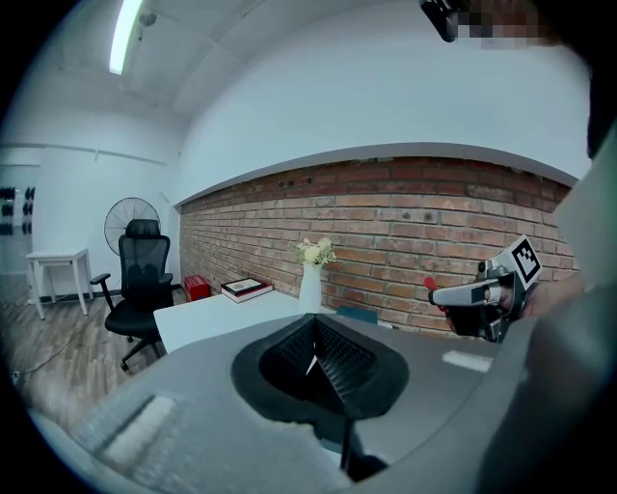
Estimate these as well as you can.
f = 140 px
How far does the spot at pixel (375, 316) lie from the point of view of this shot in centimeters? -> 47.4 centimeters
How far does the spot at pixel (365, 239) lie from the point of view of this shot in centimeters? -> 58.6 centimeters
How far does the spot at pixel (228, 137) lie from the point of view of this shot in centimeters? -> 89.4 centimeters
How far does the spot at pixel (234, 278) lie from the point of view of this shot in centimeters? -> 106.4 centimeters
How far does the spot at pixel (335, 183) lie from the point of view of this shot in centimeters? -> 64.8 centimeters
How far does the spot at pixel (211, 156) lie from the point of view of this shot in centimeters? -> 103.8 centimeters
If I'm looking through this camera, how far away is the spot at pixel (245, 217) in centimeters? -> 98.1 centimeters
